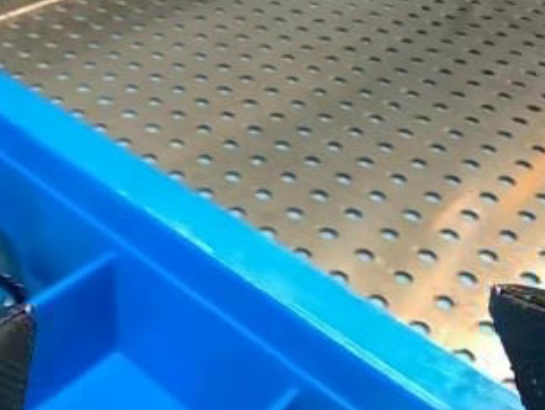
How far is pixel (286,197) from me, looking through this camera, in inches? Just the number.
10.6

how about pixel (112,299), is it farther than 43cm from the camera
no

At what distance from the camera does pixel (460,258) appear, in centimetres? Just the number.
25.5

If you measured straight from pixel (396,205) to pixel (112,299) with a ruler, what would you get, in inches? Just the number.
5.3

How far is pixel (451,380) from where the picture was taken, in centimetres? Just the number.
12.5

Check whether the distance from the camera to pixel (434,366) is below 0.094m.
no

